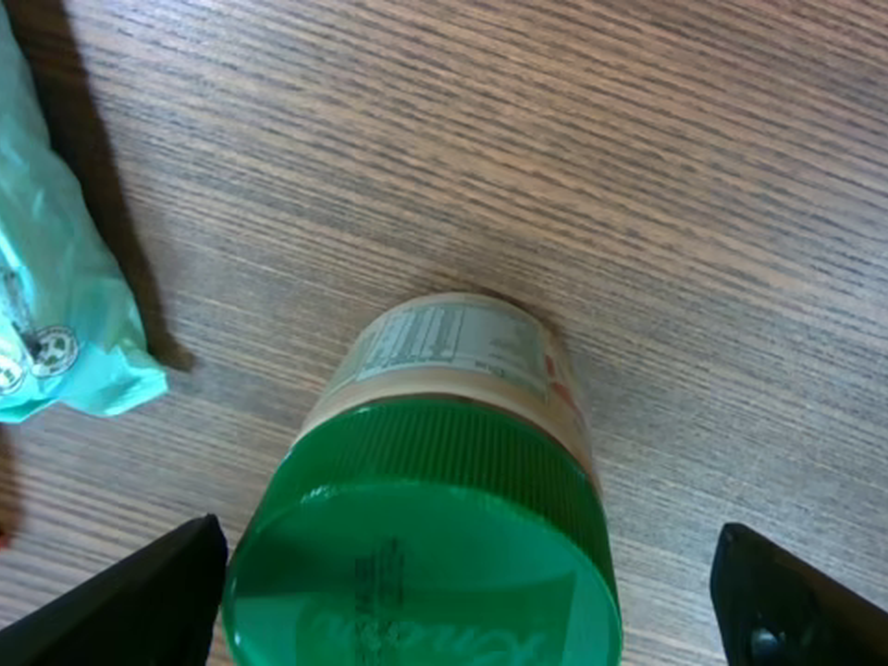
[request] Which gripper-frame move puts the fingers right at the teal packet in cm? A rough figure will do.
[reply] left 11, then up 1, then forward 6
